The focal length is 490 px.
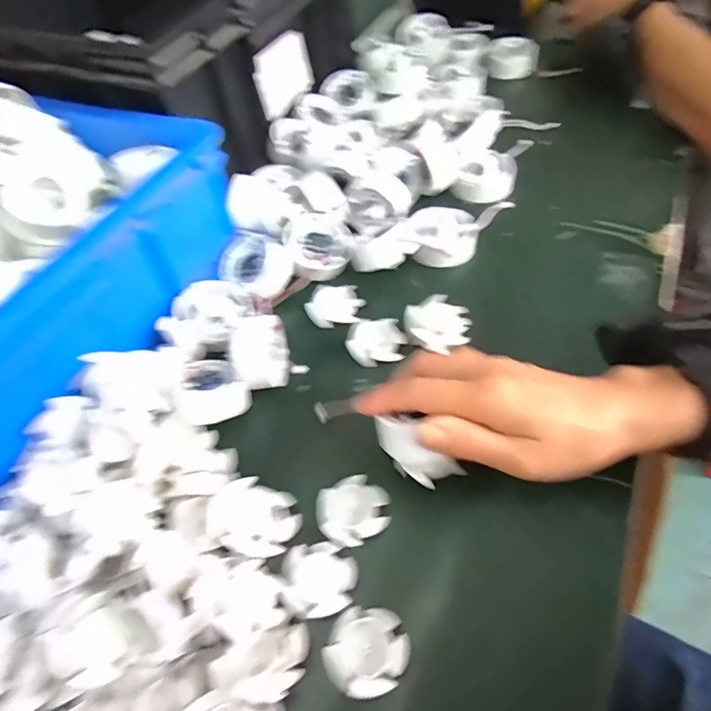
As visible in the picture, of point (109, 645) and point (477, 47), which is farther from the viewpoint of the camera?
point (477, 47)

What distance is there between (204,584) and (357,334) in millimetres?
203

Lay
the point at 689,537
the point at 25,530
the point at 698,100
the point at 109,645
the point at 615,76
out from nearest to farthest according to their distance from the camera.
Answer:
the point at 109,645
the point at 25,530
the point at 698,100
the point at 615,76
the point at 689,537

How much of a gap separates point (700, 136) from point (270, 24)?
0.431 meters

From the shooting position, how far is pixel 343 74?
1.877 ft

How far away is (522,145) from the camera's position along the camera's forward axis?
529 millimetres

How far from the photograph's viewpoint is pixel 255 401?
0.374 m

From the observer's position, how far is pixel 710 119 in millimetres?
471

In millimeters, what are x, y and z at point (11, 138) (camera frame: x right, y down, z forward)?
(-283, -179, 405)

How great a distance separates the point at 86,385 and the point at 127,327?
5.3 centimetres

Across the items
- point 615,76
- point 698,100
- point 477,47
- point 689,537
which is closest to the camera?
point 698,100

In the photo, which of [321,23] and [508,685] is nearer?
[508,685]

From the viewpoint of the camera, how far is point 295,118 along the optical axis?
0.538 meters

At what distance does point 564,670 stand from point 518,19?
0.774 metres

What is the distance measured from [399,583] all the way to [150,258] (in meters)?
0.286

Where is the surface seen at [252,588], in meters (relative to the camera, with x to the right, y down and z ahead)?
(-0.059, 0.132, 0.279)

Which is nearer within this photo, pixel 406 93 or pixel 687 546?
pixel 406 93

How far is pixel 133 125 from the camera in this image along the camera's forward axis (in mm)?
418

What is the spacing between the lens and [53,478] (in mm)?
301

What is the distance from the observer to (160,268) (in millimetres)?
383

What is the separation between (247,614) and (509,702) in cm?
14.6

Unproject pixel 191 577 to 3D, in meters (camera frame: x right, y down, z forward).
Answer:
(-0.090, 0.122, 0.270)

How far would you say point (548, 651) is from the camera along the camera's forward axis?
26.9cm
